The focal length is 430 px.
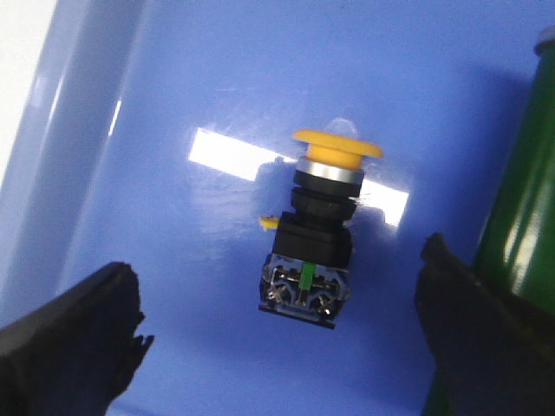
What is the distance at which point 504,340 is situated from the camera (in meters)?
0.075

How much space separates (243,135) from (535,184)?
117 mm

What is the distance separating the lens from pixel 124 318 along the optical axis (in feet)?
0.333

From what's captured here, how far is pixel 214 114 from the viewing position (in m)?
0.194

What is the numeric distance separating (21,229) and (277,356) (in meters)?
0.120

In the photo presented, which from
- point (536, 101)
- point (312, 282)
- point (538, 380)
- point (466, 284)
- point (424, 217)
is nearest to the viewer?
point (538, 380)

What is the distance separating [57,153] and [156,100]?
1.89 inches

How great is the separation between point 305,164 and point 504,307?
0.305 ft

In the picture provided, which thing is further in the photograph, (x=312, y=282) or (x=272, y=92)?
(x=272, y=92)

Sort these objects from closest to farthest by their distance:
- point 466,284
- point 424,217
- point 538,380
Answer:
1. point 538,380
2. point 466,284
3. point 424,217

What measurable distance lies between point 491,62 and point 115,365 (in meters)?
0.182

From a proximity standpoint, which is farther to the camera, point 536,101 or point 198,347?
point 198,347

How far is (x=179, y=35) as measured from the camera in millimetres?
193

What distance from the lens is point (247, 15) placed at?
0.632 ft

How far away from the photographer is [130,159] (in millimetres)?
196

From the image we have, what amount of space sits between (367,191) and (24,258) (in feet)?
0.471

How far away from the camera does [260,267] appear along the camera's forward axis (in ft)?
0.640

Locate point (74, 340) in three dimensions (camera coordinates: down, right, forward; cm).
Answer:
(2.8, -3.8, 8.1)

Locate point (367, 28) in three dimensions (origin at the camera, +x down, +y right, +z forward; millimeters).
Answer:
(-72, 39, 190)

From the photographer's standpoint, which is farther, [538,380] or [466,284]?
[466,284]

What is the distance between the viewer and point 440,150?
187 millimetres

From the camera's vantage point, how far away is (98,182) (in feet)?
0.644

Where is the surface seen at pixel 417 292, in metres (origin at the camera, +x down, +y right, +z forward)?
(0.028, 0.038, 0.117)
